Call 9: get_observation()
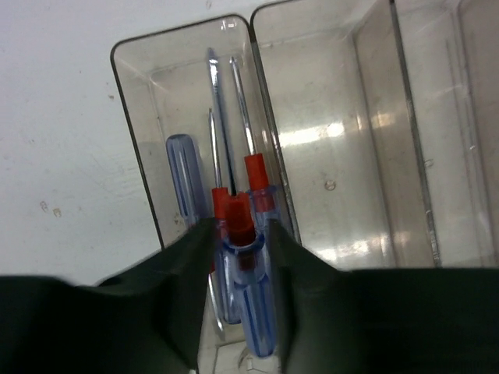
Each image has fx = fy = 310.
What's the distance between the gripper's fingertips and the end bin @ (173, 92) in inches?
Roughly 4 inches.
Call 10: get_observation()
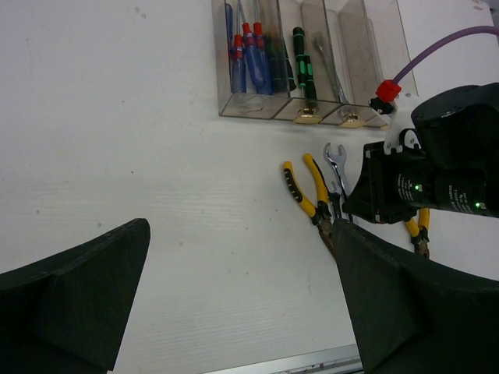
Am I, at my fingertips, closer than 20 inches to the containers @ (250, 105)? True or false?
True.
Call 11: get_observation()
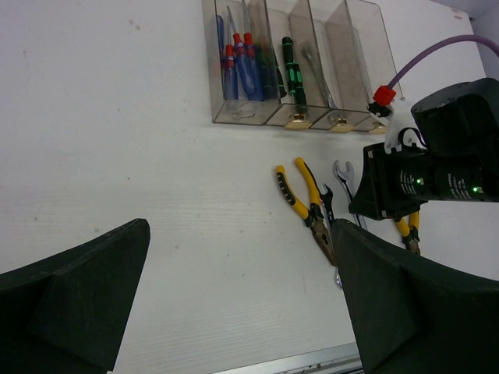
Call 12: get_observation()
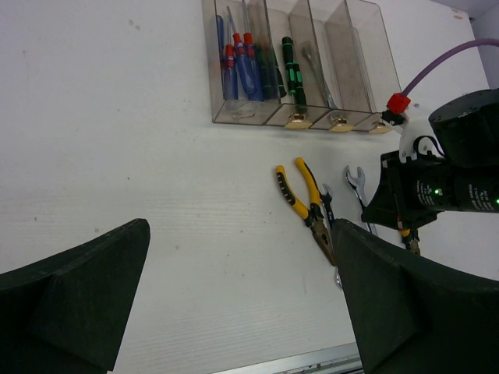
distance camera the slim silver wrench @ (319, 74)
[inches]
Roughly 19 inches.
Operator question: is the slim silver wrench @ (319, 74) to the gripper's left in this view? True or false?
False.
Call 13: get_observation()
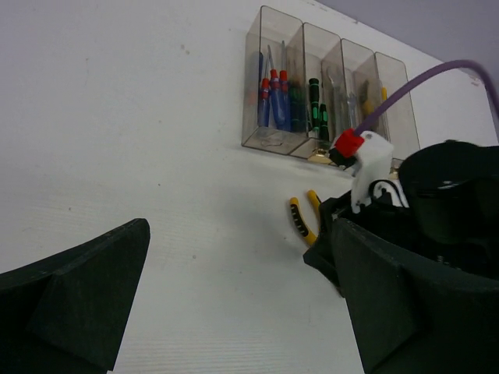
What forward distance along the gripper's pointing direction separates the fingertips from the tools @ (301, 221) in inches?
Roughly 6 inches.
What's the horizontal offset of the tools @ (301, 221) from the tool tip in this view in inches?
Right: 3 inches.
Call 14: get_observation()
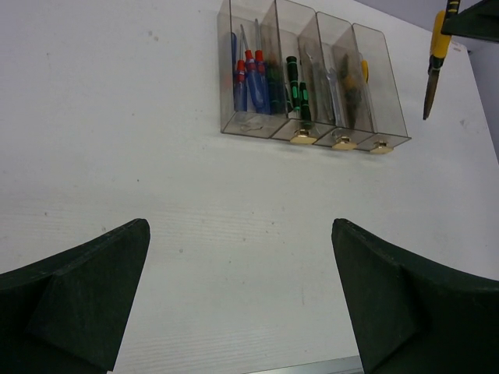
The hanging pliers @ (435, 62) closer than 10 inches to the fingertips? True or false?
False.
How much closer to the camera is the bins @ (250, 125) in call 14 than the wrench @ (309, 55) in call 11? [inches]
3 inches.
